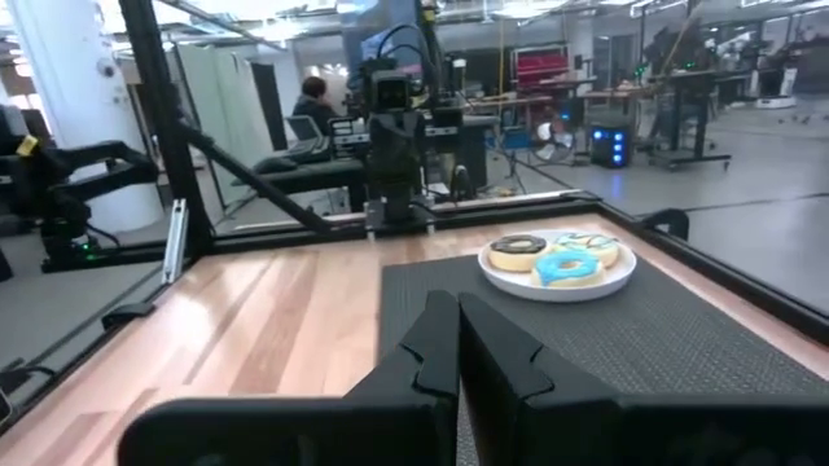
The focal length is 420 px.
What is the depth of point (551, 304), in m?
0.47
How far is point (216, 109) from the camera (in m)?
2.89
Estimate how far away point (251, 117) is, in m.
3.35
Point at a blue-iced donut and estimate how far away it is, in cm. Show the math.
Location: (567, 269)
Edge pixels: (533, 269), (604, 269)
Apparent size = 604 − 533 = 71 px
True size ≈ 7.9 cm
Distance from the camera = focal length × true size ÷ apparent size = 420 × 7.9 ÷ 71 = 46.7 cm
